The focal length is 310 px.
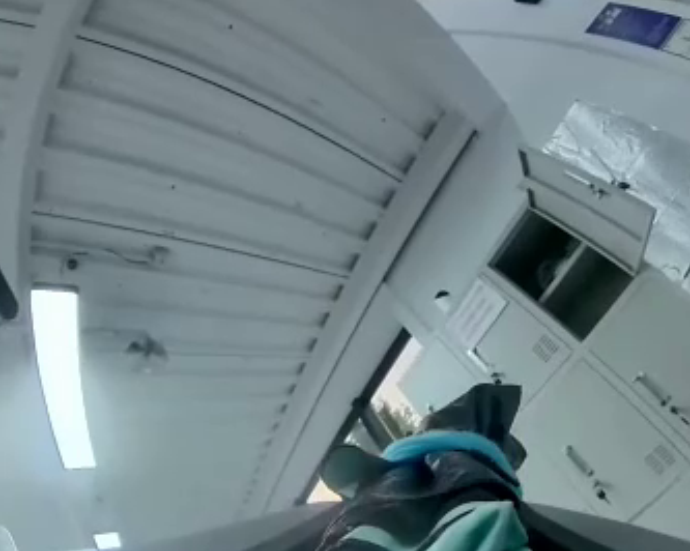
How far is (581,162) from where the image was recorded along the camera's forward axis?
2.908 feet

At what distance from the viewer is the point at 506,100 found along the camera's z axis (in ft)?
5.33

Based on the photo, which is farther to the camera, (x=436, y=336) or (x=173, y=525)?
(x=173, y=525)

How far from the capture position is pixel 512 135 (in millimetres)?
1535

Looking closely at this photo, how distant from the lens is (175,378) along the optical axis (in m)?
2.00

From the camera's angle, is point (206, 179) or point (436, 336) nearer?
point (436, 336)

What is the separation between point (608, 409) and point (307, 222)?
1.73 meters

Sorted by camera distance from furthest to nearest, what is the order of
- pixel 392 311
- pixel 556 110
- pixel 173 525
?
pixel 173 525 > pixel 392 311 > pixel 556 110

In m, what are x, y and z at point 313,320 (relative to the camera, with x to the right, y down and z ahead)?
(-0.229, 0.315, 2.310)

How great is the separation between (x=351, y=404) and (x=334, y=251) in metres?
1.29

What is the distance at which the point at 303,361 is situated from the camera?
2.47 m

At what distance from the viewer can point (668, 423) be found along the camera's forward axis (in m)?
0.44

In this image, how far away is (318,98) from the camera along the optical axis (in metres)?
1.57

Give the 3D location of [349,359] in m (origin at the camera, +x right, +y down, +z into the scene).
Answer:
(0.016, 0.610, 2.281)

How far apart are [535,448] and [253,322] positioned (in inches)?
71.05

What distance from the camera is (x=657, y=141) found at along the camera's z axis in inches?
26.42

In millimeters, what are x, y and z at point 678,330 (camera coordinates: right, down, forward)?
(804, 92, 482)

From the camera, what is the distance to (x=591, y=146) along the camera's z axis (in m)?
0.86

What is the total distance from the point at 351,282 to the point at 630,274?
172.1 cm

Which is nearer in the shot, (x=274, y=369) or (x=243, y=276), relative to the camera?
(x=243, y=276)

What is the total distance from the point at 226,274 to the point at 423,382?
50.22 inches

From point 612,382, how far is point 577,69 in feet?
5.47

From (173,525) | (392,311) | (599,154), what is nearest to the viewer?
(599,154)
